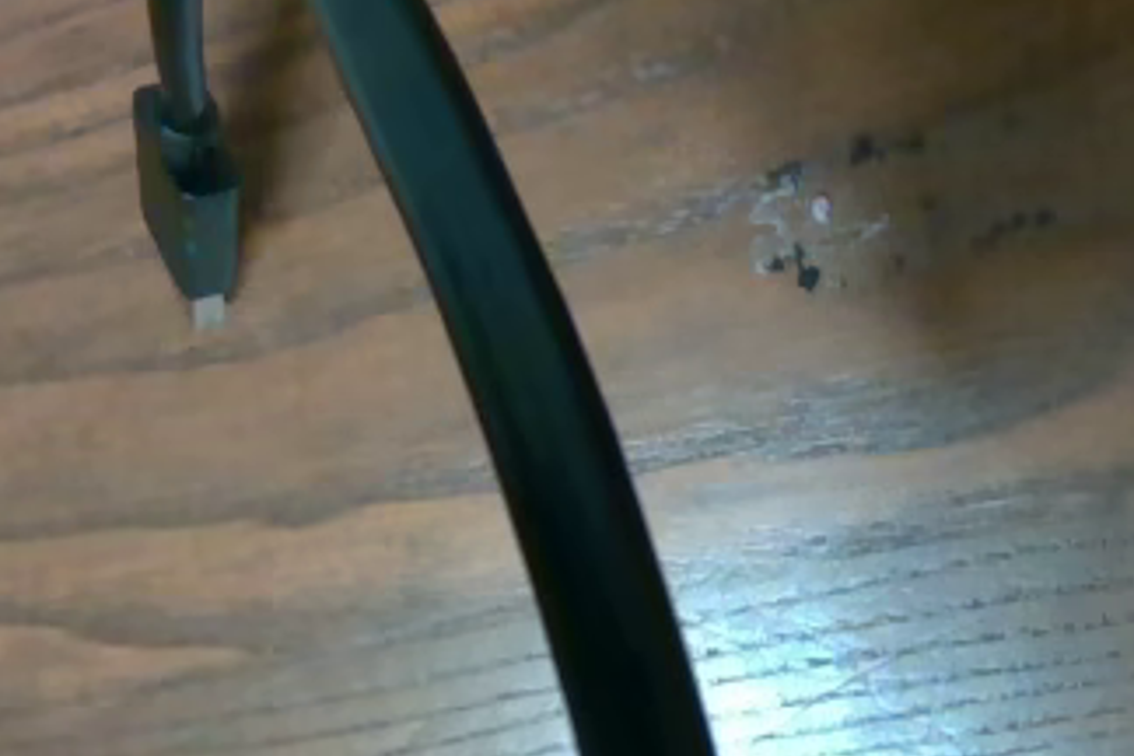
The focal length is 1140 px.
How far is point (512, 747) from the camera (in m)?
0.18
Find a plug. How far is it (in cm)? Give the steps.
Location: (187, 173)
Edge pixels: (185, 131), (200, 323)
Apparent span = sqrt((200 - 185)^2 + (323 - 131)^2) = 193 px
True span: about 2.8 cm
Depth = focal length * true span / apparent span = 1140 * 2.8 / 193 = 16.5 cm
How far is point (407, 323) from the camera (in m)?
0.16
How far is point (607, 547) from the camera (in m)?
0.06
